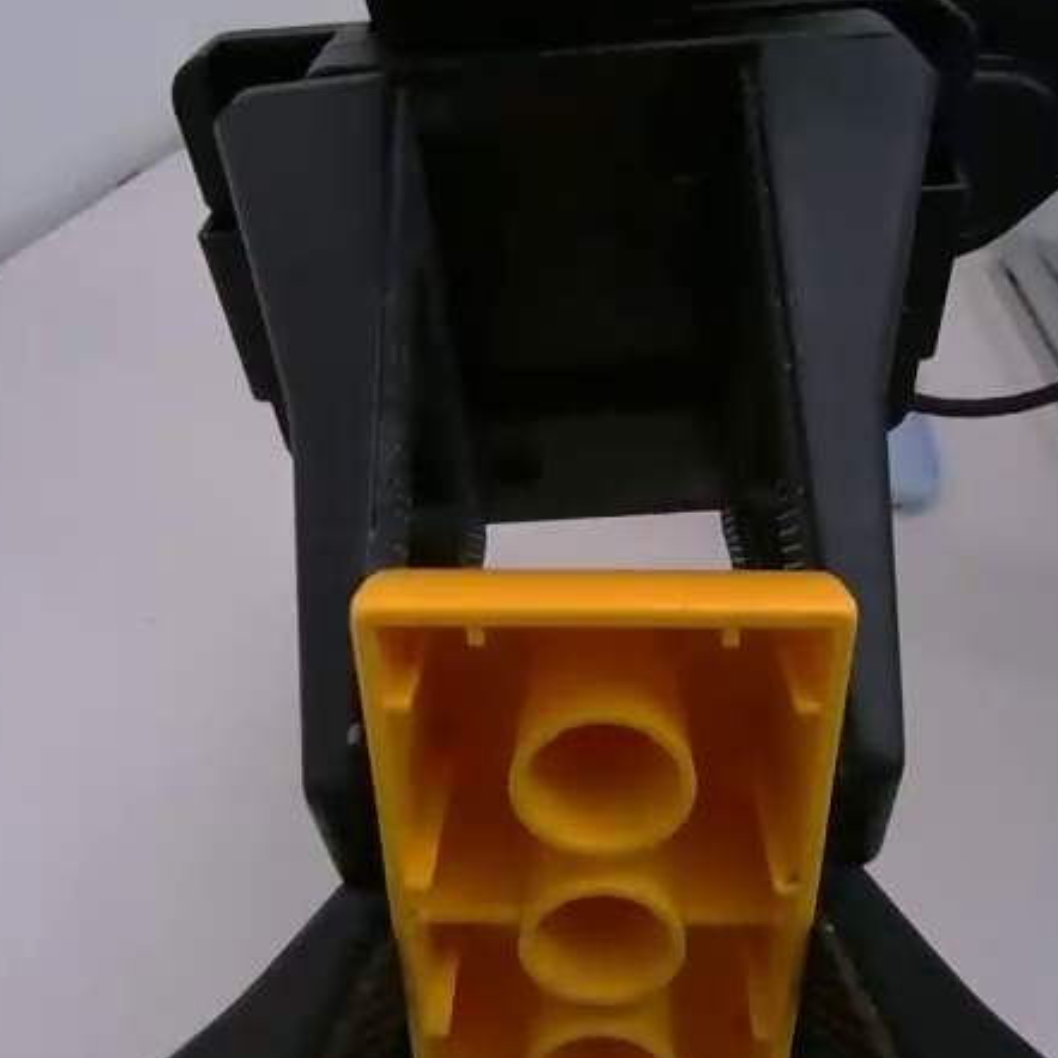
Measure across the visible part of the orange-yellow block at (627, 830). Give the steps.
Physical span ≈ 3.1 cm
Edge pixels: (381, 830), (824, 830)
Span in pixels = 824 − 381 = 443 px
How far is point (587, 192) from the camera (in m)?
0.11
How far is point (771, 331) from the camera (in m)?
0.09
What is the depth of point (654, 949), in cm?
7.5
